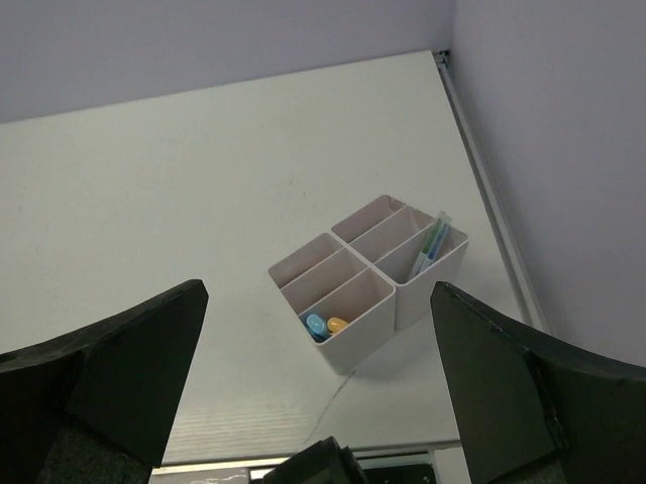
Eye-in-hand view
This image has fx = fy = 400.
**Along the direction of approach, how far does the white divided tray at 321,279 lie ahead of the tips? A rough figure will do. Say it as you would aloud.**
nineteen centimetres

